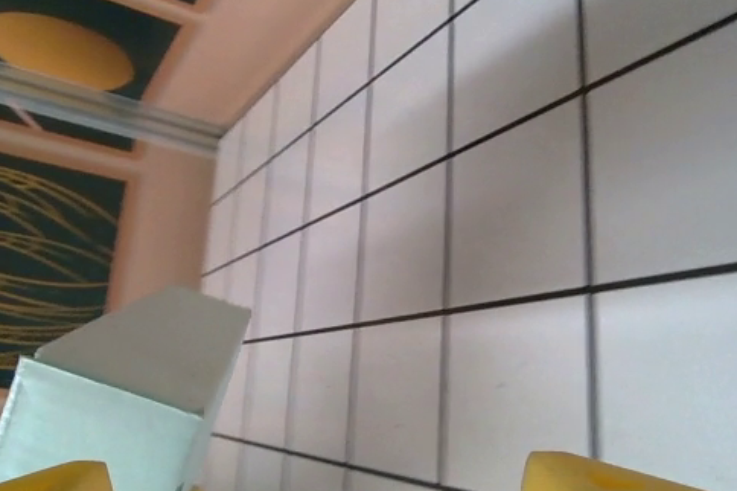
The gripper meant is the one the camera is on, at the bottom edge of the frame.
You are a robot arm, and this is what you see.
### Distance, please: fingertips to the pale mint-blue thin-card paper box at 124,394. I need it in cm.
5.4cm.

